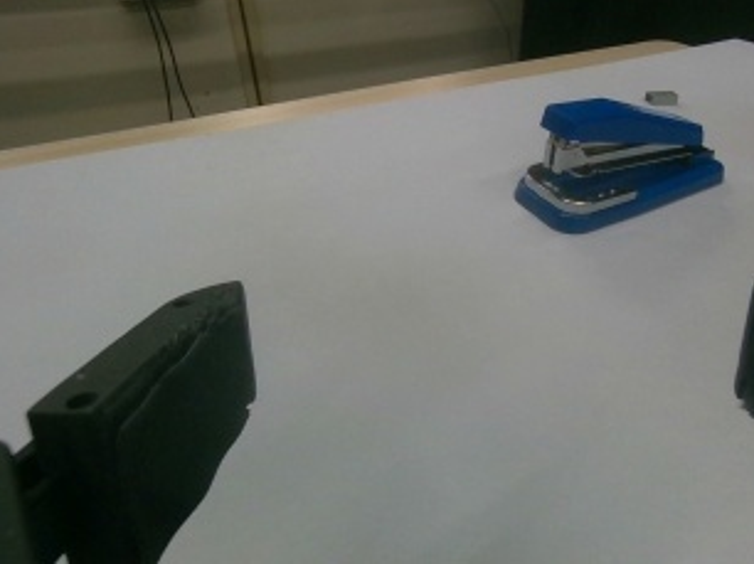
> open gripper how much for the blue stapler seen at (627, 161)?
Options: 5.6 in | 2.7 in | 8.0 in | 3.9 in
2.7 in
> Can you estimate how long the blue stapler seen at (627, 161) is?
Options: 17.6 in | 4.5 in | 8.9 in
4.5 in
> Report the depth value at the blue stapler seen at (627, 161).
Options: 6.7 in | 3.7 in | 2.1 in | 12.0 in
12.0 in
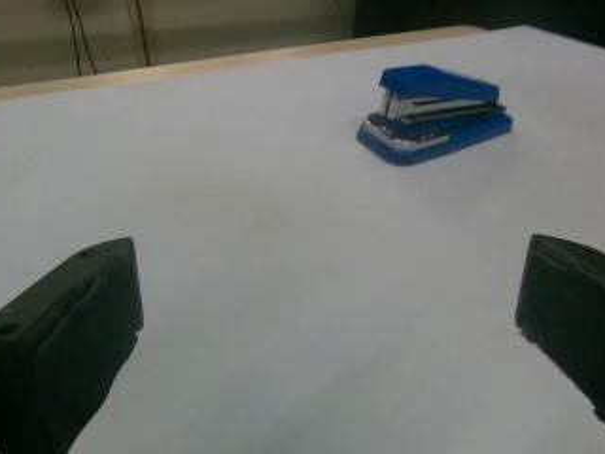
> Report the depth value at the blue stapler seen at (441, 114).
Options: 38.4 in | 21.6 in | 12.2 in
12.2 in
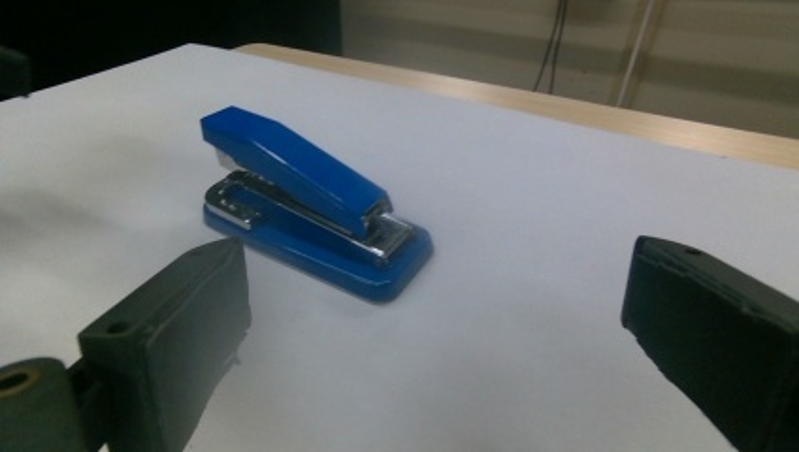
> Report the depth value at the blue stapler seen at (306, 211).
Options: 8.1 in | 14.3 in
8.1 in
